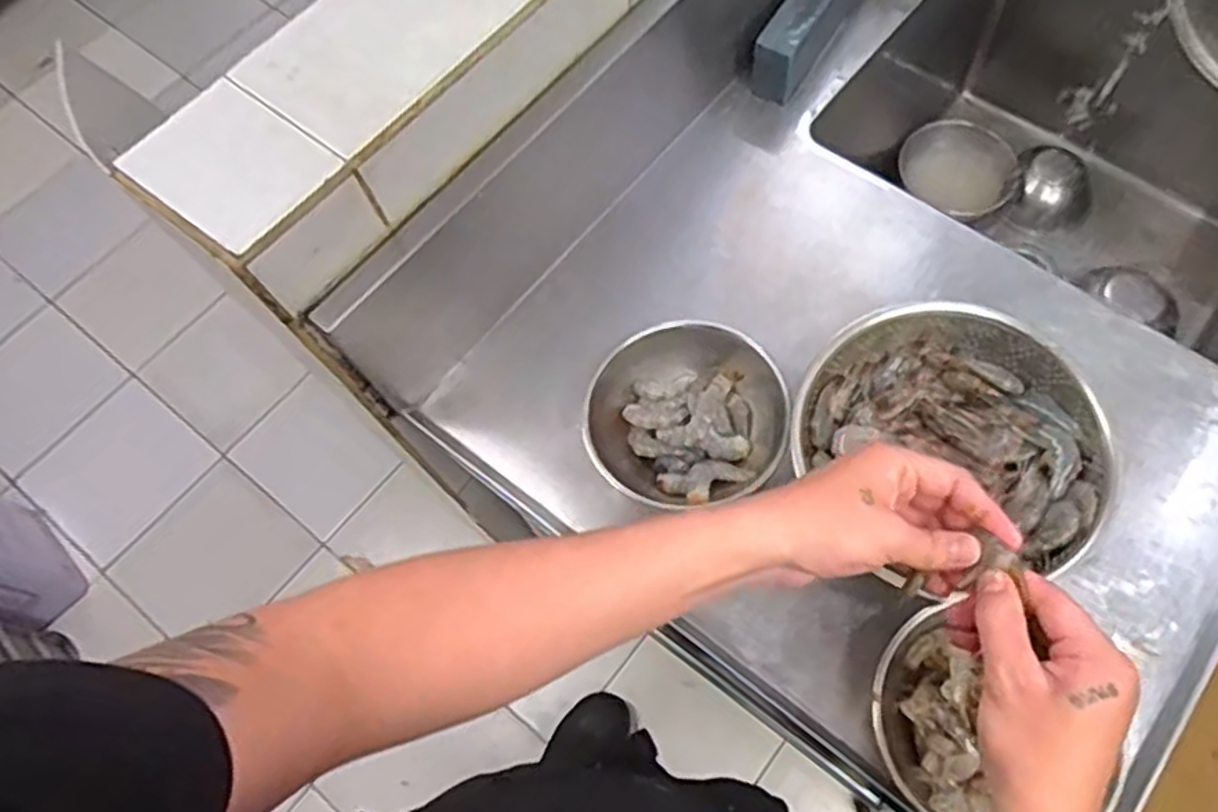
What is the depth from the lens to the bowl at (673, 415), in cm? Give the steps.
Edge pixels: (583, 415), (788, 415)
Physical size across the line of sight ≈ 18.2 cm
Size in pixels = 788 − 583 = 205 px
Focal length ≈ 830 px
Distance from the camera = focal length × physical size ÷ size in pixels = 830 × 18.2 ÷ 205 = 73.7 cm
